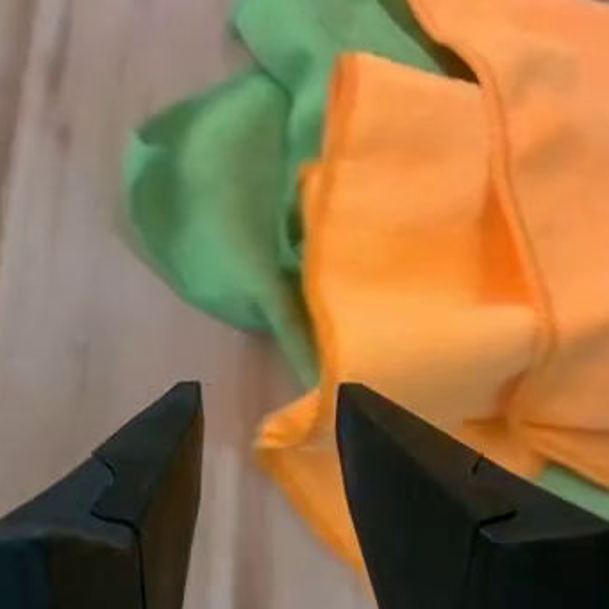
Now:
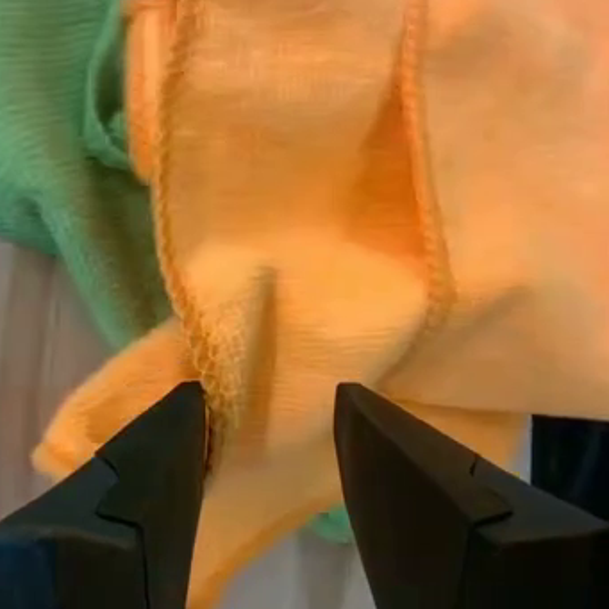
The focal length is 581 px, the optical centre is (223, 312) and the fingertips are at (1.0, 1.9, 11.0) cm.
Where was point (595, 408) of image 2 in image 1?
out of view
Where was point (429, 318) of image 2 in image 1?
[537, 348]
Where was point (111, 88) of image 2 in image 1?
[296, 225]
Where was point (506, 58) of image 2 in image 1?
[586, 152]
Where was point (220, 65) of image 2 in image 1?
[353, 193]
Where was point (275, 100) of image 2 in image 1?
[399, 210]
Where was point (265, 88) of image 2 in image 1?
[389, 203]
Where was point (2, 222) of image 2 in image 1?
[243, 319]
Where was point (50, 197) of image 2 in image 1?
[266, 299]
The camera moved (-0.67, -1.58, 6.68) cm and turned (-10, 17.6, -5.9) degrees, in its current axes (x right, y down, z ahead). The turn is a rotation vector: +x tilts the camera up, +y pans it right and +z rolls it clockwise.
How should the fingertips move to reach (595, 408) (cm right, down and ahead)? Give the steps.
Match in image 1: out of view, so can't triangulate
Depth by eye ≈ 17.7 cm
Right of the camera ≈ 11.5 cm
Down from the camera ≈ 2.9 cm
Offset = (right, down, depth) − fingertips = (11.5, 2.9, 17.7) − (1.0, 1.9, 11.0) = (10.5, 1.0, 6.7) cm
Between the fingers? no
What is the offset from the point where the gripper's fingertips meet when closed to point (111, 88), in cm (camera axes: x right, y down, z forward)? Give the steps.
Match in image 1: (296, 225)
Lens distortion: small, but the shift is too small to rely on once the turn is undone
Depth by eye ≈ 13.7 cm
Right of the camera = (x − centre x) × depth ÷ focal length = (111 − 223) × 13.7 ÷ 581 = -2.6 cm
Down from the camera = (y − centre y) × depth ÷ focal length = (88 − 312) × 13.7 ÷ 581 = -5.3 cm
Offset = (right, down, depth) − fingertips = (-2.6, -5.3, 13.7) − (1.0, 1.9, 11.0) = (-3.6, -7.2, 2.7) cm
Between the fingers? no
